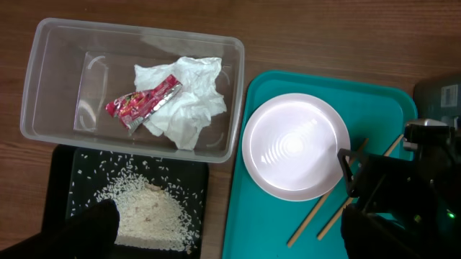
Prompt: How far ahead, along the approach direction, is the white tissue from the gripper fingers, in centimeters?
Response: 30.8 centimeters

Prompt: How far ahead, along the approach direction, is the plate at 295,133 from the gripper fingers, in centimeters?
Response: 30.7 centimeters

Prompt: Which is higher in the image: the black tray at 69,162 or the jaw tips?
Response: the black tray at 69,162

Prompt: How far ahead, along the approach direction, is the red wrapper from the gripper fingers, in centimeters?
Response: 31.0 centimeters

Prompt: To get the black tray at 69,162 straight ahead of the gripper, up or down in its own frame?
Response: down

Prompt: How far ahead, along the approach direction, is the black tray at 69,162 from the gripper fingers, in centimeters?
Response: 28.5 centimeters

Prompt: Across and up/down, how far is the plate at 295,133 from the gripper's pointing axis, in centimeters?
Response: 11.6 centimeters right, then 11.9 centimeters down

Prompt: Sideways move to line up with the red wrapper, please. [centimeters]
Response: 16.7 centimeters left

